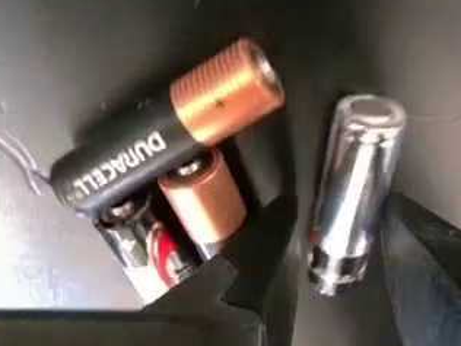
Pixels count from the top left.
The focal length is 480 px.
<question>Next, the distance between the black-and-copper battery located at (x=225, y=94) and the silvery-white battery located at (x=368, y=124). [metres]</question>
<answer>0.029 metres.</answer>
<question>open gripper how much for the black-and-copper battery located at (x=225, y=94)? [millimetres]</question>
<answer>14 millimetres.</answer>
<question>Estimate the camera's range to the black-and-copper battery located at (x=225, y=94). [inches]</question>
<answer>3.4 inches.</answer>
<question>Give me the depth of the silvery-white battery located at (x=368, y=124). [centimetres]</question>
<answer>9.4 centimetres.</answer>
